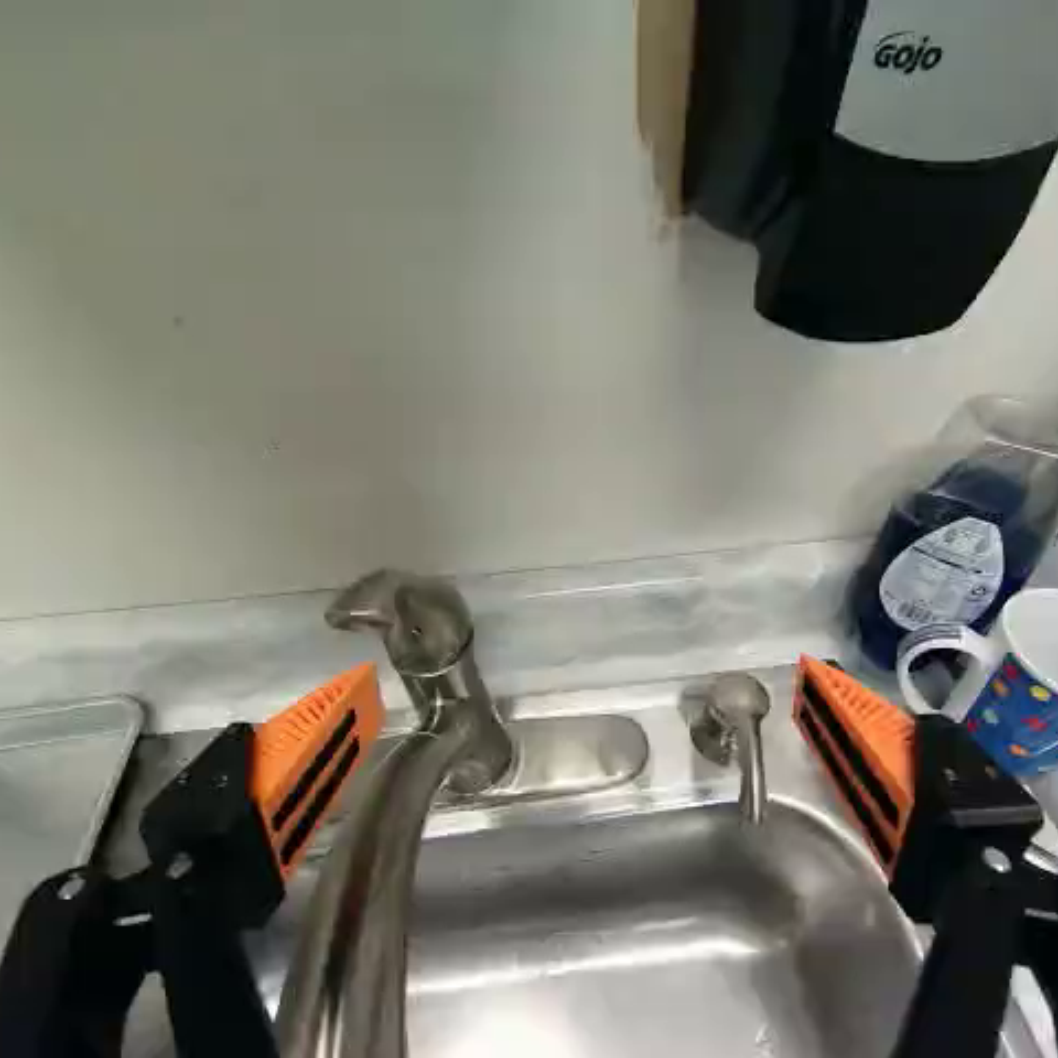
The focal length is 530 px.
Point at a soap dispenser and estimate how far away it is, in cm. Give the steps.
Location: (893, 243)
Endpoints: (686, 171), (1048, 171)
Apparent size = 1048 - 686 = 362 px
Real size ~ 13.0 cm
Depth = focal length * real size / apparent size = 530 * 13.0 / 362 = 19.0 cm
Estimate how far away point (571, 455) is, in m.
0.345
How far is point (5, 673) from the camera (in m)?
0.391
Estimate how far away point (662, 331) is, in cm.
29.3
